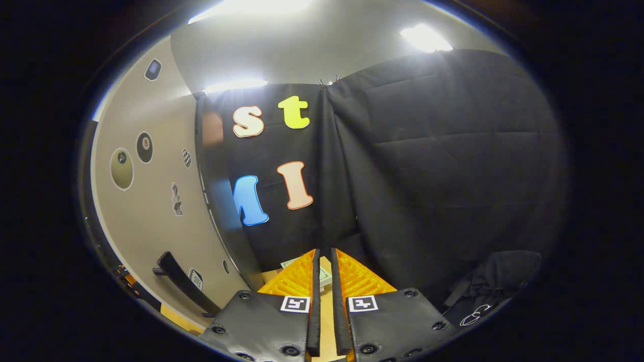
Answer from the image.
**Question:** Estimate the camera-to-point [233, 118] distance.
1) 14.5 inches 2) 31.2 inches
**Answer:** 2

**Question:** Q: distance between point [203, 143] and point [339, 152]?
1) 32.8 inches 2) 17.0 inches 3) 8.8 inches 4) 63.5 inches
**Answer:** 1

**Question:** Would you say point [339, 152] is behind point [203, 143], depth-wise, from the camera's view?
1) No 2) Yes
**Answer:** 2

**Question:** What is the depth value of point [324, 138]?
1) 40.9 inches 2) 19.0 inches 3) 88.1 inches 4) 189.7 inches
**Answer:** 1

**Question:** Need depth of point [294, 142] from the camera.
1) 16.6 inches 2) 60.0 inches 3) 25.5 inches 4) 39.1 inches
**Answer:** 4

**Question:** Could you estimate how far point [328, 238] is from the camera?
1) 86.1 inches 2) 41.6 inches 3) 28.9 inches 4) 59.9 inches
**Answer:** 2

